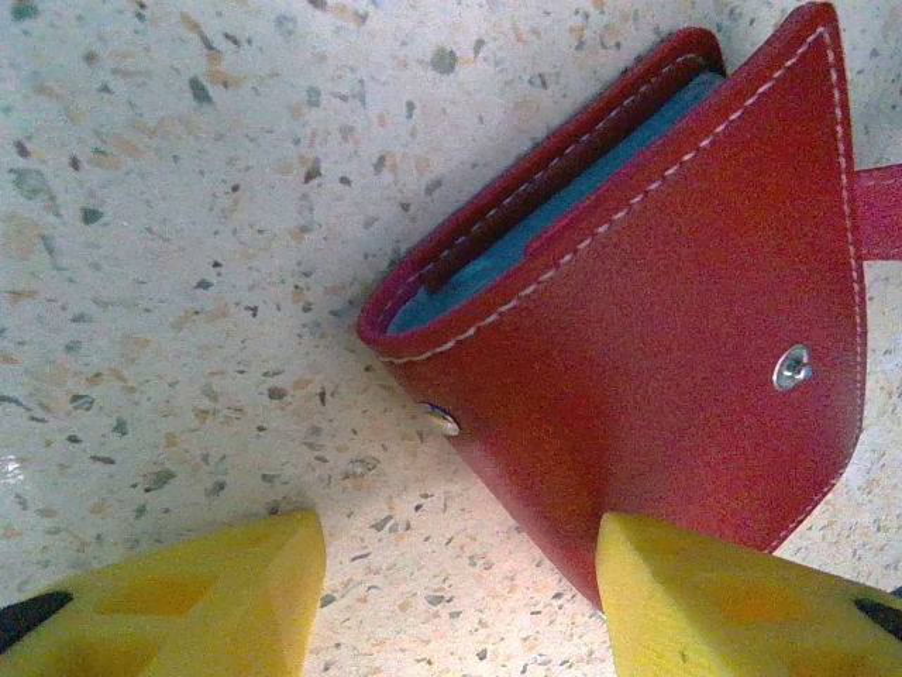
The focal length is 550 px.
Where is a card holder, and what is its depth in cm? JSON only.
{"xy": [663, 325], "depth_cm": 7.9}
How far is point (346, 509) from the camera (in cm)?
9.3
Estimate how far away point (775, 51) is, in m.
0.072
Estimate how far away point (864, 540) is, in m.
0.189
